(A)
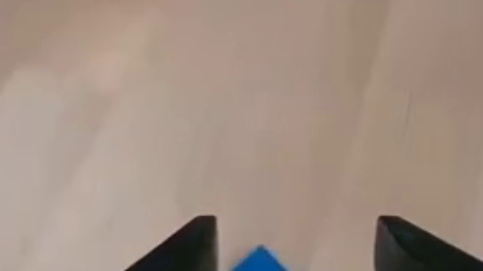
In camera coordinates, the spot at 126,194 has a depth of 0.197 metres.
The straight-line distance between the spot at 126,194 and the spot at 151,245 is 0.022 metres.
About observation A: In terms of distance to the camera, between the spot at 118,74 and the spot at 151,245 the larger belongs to the spot at 118,74.
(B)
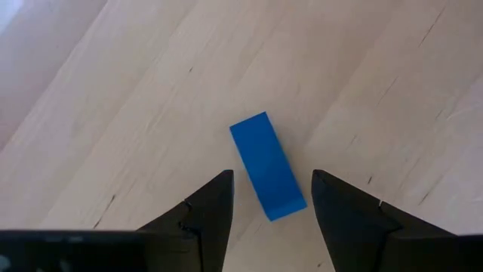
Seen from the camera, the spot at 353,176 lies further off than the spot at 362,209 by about 0.048 metres.
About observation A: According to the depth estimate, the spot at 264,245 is 0.186 metres from the camera.
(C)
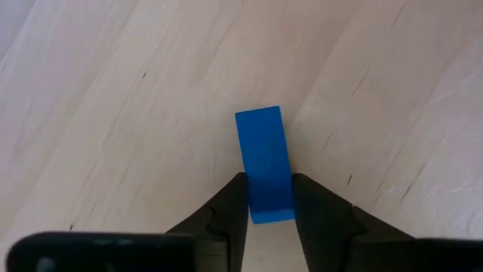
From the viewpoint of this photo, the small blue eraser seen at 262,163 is 0.101 metres away.
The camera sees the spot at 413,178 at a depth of 0.096 metres.
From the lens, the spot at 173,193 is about 0.104 metres away.
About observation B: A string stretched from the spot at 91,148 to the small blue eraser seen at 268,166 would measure 0.097 metres.
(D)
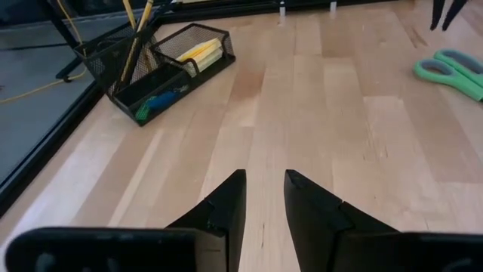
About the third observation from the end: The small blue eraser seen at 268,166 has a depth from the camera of 0.114 metres.
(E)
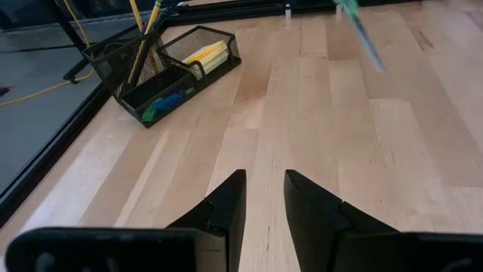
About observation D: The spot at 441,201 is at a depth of 0.221 metres.
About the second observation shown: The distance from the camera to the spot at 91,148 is 0.133 metres.
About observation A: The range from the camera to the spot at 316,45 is 0.233 metres.
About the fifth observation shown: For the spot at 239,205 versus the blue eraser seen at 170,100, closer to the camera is the spot at 239,205.
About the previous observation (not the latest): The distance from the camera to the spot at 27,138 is 1.782 metres.
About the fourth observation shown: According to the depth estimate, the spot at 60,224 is 0.271 metres from the camera.
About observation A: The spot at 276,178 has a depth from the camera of 0.200 metres.
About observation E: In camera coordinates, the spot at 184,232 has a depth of 0.035 metres.
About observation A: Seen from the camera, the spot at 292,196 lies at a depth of 0.196 metres.
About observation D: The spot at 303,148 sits 0.287 metres from the camera.
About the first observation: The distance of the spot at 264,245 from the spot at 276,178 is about 0.027 metres.
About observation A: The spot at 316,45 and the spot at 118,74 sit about 0.084 metres from each other.
